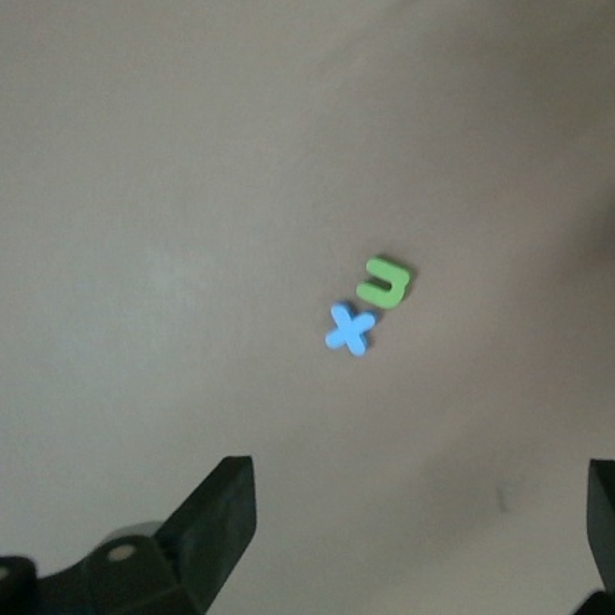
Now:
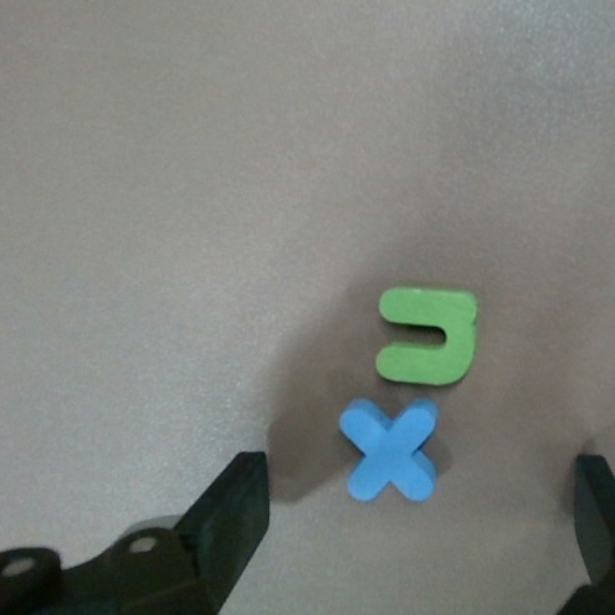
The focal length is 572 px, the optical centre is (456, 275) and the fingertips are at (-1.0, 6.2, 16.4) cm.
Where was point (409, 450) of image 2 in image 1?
[359, 332]
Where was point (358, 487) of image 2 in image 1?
[330, 341]
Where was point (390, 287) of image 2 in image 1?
[373, 258]
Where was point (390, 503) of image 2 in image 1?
[344, 354]
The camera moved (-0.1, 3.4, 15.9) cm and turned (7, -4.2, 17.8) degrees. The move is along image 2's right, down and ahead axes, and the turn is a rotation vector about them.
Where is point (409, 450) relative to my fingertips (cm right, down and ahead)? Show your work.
In image 1: (359, 332)
Lens distortion: small
Without the rotation = (359, 332) rotated by (-7, 4.2, -17.8) degrees = (433, 423)
Shift in y = 423 - 450 = -27 px
Pixels from centre = 423 - 275 = 148 px
Depth = (focal length · move down - pixels from centre · move ahead) / shift = (572 · 3.4 - 148 · 15.9) / (-27) = (1944.8 - 2353.2) / (-27) = -408.4 / (-27) = 15.1 cm
Right of the camera = (x - centre x) · depth / focal length = (409 - 456) · 15.1 / 572 = -1.2 cm
Down from the camera = (y - centre y) · depth / focal length = (450 - 275) · 15.1 / 572 = 4.6 cm
From the fingertips = (right, down, depth) - fingertips = (-1.2, 4.6, 15.1) - (-1.0, 6.2, 16.4) = (-0.2, -1.6, -1.3) cm
If I closed now, would that point be between the fingertips? maybe
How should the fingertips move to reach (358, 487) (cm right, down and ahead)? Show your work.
In image 1: (330, 341)
Lens distortion: small
Without the rotation = (330, 341) rotated by (-7, 4.2, -17.8) degrees = (407, 441)
Shift in x = 407 - 358 = 49 px
Pixels from centre = 407 - 456 = -49 px
Depth = (focal length · move right - pixels from centre · move ahead) / shift = (572 · (-0.1) - (-49) · 15.9) / 49 = (-57.2 - (-779.1)) / 49 = 721.9 / 49 = 14.7 cm
Right of the camera = (x - centre x) · depth / focal length = (358 - 456) · 14.7 / 572 = -2.5 cm
Down from the camera = (y - centre y) · depth / focal length = (487 - 275) · 14.7 / 572 = 5.4 cm
From the fingertips = (right, down, depth) - fingertips = (-2.5, 5.4, 14.7) - (-1.0, 6.2, 16.4) = (-1.5, -0.8, -1.7) cm
If I closed now, would that point be between the fingertips? yes
